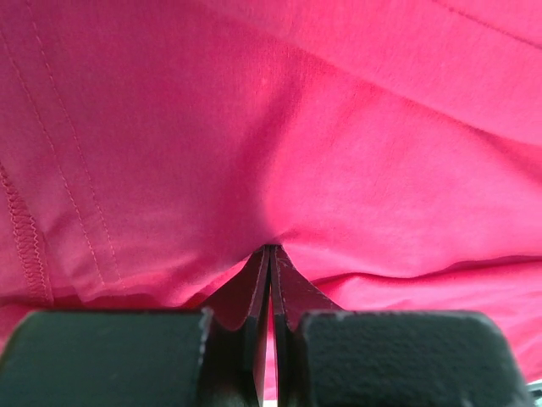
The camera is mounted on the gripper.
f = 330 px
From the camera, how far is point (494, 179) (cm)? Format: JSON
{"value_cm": 14.9}
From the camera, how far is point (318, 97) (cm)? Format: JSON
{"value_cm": 10.9}
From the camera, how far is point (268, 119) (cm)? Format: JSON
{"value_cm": 11.1}
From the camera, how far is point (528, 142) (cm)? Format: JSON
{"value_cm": 13.4}
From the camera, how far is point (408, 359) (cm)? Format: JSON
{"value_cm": 3.0}
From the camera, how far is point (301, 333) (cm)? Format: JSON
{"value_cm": 3.3}
